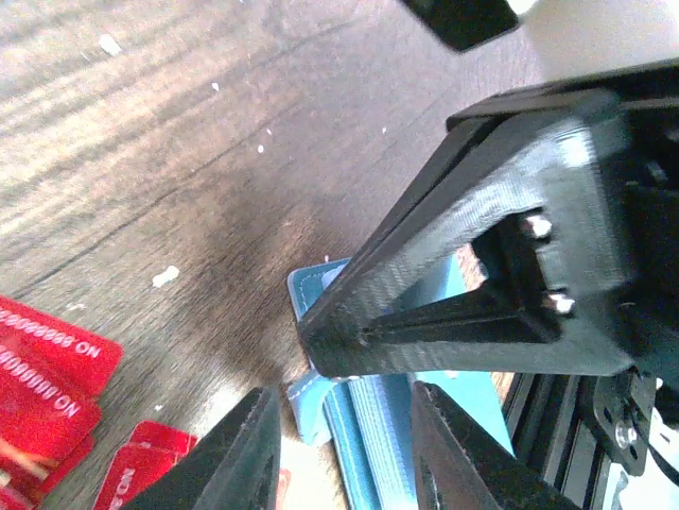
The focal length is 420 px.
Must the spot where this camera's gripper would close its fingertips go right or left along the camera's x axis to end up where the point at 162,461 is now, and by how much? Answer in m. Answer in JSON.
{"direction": "left", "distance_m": 0.052}

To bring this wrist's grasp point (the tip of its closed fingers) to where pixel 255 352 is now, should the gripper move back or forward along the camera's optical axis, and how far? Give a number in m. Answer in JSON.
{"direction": "forward", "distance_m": 0.046}

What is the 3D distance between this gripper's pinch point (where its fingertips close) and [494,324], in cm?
4.8

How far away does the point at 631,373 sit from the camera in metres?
0.28

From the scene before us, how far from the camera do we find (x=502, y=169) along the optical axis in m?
0.09

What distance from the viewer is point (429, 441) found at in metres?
0.08

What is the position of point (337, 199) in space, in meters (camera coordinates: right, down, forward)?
(-0.003, -0.025, 0.177)

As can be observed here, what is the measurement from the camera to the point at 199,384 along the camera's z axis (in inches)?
5.04

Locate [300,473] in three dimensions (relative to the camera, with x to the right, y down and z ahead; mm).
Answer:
(-15, 73, 141)

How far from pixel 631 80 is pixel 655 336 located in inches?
2.23

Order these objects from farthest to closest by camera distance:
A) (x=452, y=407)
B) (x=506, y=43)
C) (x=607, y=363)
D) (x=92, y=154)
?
1. (x=506, y=43)
2. (x=92, y=154)
3. (x=607, y=363)
4. (x=452, y=407)

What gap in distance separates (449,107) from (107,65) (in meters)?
0.18

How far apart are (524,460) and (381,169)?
6.60 inches

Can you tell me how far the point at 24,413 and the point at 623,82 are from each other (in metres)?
0.16

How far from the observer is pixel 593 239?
8.9cm

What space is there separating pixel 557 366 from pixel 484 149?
0.186ft

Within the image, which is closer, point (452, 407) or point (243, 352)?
point (452, 407)

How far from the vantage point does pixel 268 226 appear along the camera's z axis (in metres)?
0.15

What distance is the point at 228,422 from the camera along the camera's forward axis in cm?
7.3

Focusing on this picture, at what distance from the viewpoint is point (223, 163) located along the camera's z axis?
0.15 m

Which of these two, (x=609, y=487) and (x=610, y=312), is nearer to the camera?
(x=610, y=312)

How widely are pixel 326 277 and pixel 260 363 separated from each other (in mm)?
40

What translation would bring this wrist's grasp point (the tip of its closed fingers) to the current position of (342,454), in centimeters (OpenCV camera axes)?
(-0.1, 3.2, 4.6)

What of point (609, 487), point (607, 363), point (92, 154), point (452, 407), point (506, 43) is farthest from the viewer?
point (506, 43)

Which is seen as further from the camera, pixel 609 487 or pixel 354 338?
pixel 609 487

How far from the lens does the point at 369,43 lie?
0.694 ft

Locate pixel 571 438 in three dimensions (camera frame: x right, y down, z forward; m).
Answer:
(0.133, 0.105, 0.240)
